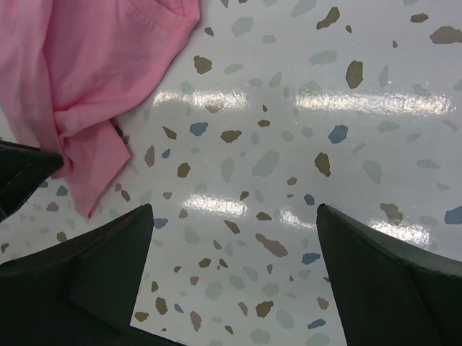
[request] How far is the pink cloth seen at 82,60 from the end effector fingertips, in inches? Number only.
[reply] 7.9
